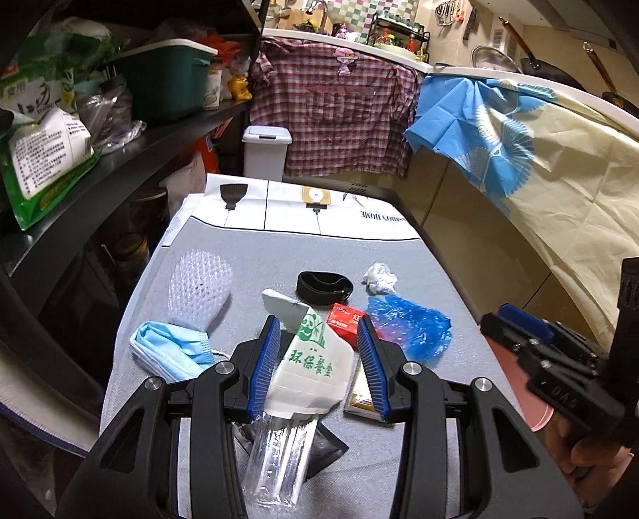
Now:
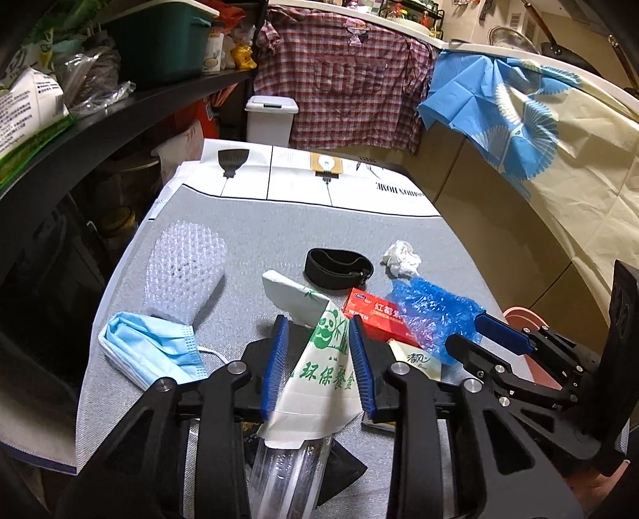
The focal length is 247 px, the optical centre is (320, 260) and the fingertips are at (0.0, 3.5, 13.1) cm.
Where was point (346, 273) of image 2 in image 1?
[330, 291]
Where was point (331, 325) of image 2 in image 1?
[311, 325]
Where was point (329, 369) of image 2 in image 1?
[310, 357]
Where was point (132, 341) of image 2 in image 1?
[158, 343]
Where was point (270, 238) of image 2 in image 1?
[267, 263]
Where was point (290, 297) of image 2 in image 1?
[284, 309]
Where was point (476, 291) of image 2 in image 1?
[448, 303]
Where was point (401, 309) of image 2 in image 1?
[374, 318]
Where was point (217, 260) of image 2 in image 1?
[225, 281]
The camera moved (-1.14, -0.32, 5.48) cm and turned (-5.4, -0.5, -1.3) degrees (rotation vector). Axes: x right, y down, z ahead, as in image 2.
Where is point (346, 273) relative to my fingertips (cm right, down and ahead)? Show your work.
In image 1: (330, 291)
Lens distortion: small
With the camera's turn undone = (330, 291) rotated by (5.4, 0.5, 1.3) degrees = (332, 268)
Shift in x = 332 - 346 = -14 px
Pixels from centre = 332 - 320 = 12 px
Depth = (focal length * move right - pixels from centre * move ahead) / shift = (247 * (-1.14) - 12 * 5.48) / (-14) = (-281.58 - 65.76) / (-14) = -347.34 / (-14) = 24.8 cm
Right of the camera = (x - centre x) * depth / focal length = (346 - 320) * 24.8 / 247 = 2.6 cm
Down from the camera = (y - centre y) * depth / focal length = (273 - 260) * 24.8 / 247 = 1.3 cm
Offset = (right, down, depth) - fingertips = (2.6, 1.3, 24.8) - (0.0, 3.5, 13.1) = (2.6, -2.2, 11.7) cm
Between the fingers? no
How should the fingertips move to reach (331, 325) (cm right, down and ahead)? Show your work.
In image 1: (311, 325)
Lens distortion: small
With the camera's turn undone = (311, 325) rotated by (5.4, 0.5, 1.3) degrees = (312, 300)
Shift in y = 300 - 325 = -25 px
Pixels from centre = 300 - 260 = 40 px
Depth = (focal length * move down - pixels from centre * move ahead) / shift = (247 * (-0.32) - 40 * 5.48) / (-25) = (-79.04 - 219.2) / (-25) = -298.24 / (-25) = 11.9 cm
Right of the camera = (x - centre x) * depth / focal length = (331 - 320) * 11.9 / 247 = 0.5 cm
Down from the camera = (y - centre y) * depth / focal length = (325 - 260) * 11.9 / 247 = 3.1 cm
Offset = (right, down, depth) - fingertips = (0.5, 3.1, 11.9) - (0.0, 3.5, 13.1) = (0.5, -0.4, -1.2) cm
Between the fingers? yes
